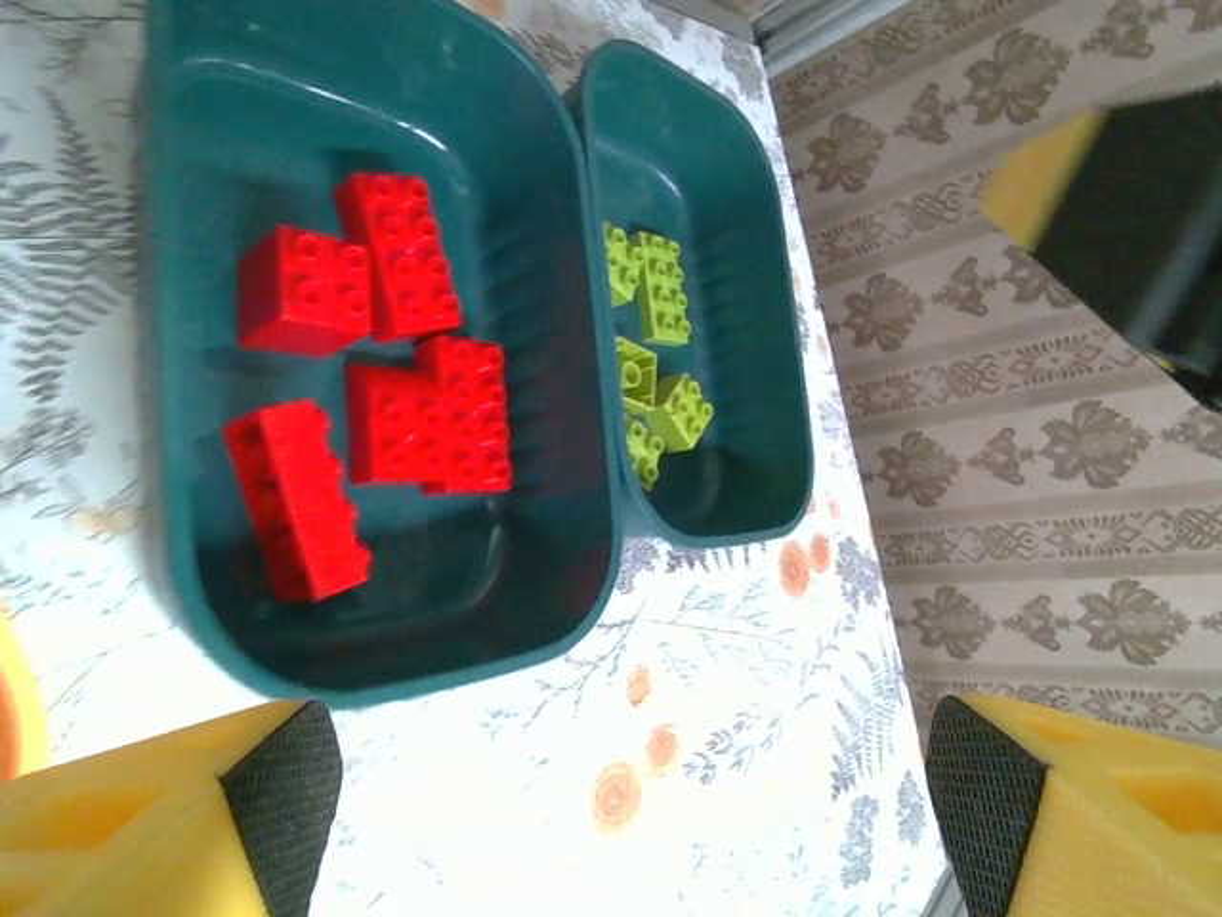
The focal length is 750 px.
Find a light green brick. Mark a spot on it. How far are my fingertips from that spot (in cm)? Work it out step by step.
Where the fingertips would meet: pixel (631, 732), depth ≈ 9.4 cm
Light green brick: pixel (646, 447), depth ≈ 38.4 cm
Forward = object depth − fingertip depth = 38.4 − 9.4 = 29.0 cm
Right of the fingertips ≈ 1.3 cm
Down from the fingertips ≈ -4.0 cm
Total distance = √(forward² + right² + down²) = √(29.0² + 1.3² + (-4.0)²) = 29.3 cm
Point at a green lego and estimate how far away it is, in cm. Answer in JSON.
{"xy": [638, 363], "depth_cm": 39.8}
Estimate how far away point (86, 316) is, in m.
0.231
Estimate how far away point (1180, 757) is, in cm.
7.1
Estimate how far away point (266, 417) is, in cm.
23.4
